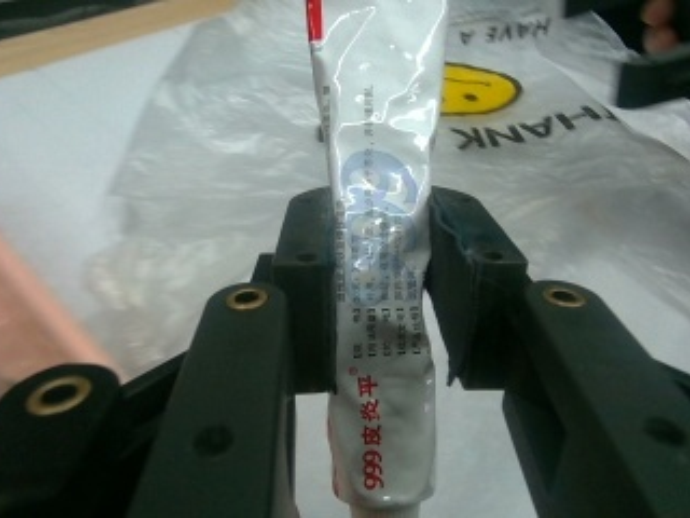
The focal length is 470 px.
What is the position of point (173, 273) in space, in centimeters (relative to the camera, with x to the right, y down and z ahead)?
(-8.9, 0.7, 24.5)

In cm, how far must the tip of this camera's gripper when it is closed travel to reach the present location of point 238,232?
17.1

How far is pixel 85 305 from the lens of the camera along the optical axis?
22.7 cm

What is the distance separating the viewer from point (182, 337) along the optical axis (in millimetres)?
222

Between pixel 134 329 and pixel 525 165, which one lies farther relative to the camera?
pixel 525 165

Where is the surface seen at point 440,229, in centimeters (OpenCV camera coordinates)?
(1.8, -0.6, 8.9)

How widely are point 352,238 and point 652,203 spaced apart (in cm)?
31.1

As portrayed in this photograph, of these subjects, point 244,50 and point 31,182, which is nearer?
point 31,182

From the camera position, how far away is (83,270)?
24.1 centimetres

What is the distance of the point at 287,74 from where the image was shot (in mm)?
376

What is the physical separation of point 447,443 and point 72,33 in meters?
0.47

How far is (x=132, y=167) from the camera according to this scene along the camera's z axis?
0.29 m

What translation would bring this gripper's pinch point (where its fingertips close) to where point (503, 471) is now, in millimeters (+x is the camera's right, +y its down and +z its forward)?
(60, 95, 88)

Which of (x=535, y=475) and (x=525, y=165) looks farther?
(x=525, y=165)

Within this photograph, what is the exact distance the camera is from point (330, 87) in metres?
0.09

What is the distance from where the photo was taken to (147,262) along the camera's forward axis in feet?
0.81

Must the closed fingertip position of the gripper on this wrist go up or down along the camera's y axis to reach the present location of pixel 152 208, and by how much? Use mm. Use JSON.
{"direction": "up", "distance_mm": 25}

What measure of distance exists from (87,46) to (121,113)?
136 mm

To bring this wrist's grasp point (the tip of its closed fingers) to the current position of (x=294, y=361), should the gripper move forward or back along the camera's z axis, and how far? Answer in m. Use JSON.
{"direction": "back", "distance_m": 0.027}

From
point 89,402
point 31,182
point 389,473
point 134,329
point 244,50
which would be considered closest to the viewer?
point 89,402

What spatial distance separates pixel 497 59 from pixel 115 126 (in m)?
0.33

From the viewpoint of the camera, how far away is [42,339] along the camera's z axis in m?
0.21

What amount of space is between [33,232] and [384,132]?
242 mm

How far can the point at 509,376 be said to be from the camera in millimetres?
79

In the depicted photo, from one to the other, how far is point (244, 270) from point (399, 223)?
169 millimetres

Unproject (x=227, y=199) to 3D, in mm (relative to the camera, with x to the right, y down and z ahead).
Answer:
(-69, -35, 279)

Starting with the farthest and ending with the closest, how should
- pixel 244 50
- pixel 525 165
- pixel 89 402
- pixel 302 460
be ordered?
pixel 244 50, pixel 525 165, pixel 302 460, pixel 89 402
